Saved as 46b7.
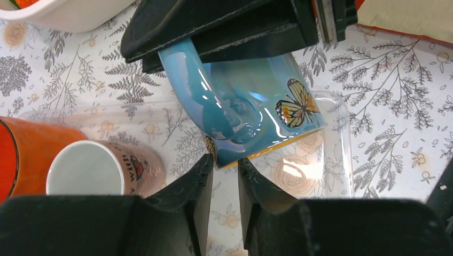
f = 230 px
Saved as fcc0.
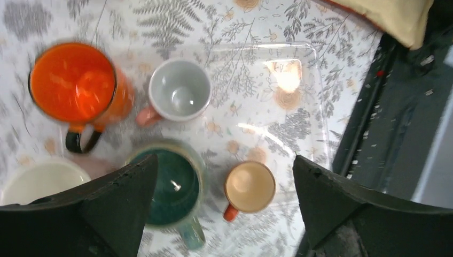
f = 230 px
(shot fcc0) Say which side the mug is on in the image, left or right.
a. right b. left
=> b
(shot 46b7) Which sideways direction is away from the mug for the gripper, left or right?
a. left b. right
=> b
